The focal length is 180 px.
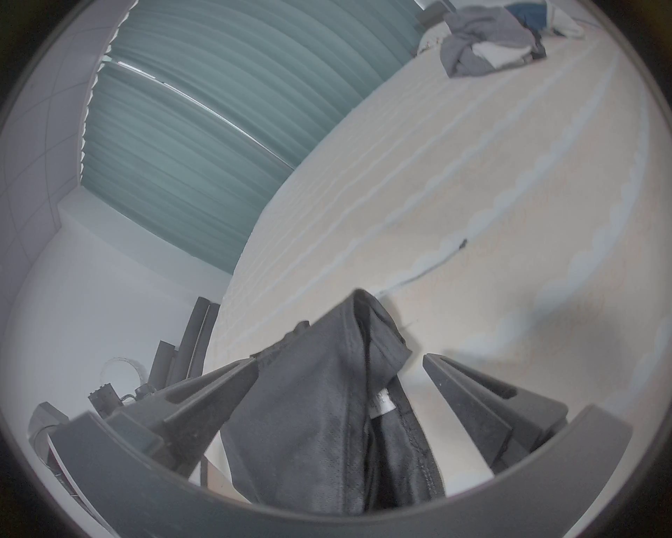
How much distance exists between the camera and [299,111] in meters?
1.068

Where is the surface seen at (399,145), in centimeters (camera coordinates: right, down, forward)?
(10.3, -20.1, 25.3)

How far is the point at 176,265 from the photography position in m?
1.723

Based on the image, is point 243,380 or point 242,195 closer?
point 243,380

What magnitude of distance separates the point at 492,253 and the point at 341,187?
29.4 centimetres

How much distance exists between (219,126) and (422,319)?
5.833 feet

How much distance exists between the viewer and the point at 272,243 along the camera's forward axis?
532mm

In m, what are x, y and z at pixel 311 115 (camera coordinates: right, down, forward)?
(-0.182, -1.142, 1.102)

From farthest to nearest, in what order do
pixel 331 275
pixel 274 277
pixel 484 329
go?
pixel 274 277 > pixel 331 275 > pixel 484 329

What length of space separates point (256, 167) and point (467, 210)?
1.663 meters

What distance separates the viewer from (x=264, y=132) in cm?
115.2

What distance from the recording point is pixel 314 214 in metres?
0.378

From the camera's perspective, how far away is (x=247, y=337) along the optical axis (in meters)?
0.347

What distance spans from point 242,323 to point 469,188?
495 millimetres

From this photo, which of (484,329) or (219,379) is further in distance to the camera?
(484,329)

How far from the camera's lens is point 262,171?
1381mm

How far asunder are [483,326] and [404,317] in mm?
57

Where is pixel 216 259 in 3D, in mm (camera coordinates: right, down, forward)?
(-1507, -120, 2039)

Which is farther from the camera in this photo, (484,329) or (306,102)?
(306,102)

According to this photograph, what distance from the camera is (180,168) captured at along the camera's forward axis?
1.212m

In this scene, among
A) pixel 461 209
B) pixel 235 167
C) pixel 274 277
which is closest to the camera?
pixel 461 209

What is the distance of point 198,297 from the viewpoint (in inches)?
71.54

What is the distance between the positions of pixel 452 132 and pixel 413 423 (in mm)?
301
